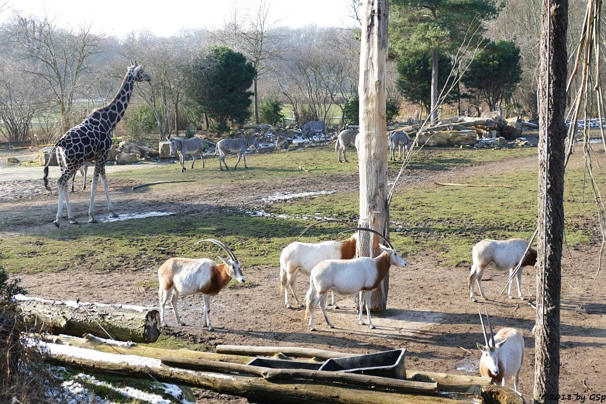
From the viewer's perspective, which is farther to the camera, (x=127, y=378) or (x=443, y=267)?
(x=443, y=267)

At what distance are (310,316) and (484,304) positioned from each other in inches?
95.4

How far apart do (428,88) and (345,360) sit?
3238 cm

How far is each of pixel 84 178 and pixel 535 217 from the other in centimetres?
1323

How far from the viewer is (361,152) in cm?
758

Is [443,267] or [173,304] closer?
[173,304]

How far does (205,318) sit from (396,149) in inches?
845

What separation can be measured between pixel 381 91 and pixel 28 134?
1281 inches

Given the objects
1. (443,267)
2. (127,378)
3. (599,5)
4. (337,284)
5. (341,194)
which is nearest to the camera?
(599,5)

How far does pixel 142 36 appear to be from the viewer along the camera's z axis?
66250 mm

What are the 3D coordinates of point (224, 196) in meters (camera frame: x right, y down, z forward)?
(-2.24, -0.17, 16.41)

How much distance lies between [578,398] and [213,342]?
3.87 metres

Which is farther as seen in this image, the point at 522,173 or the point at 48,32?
the point at 48,32

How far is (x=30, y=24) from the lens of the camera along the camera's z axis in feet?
139

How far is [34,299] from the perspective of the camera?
18.6 ft

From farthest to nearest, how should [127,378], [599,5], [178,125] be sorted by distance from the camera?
1. [178,125]
2. [127,378]
3. [599,5]

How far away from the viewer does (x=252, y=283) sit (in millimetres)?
8914

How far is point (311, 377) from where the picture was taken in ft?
13.8

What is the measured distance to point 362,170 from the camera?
299 inches

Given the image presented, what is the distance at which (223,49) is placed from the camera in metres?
32.5

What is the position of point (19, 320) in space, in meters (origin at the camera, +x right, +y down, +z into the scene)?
(-2.19, 0.92, 4.43)

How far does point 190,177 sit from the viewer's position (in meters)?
20.2

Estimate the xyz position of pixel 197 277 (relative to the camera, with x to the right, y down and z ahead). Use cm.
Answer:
(-129, 92, 699)
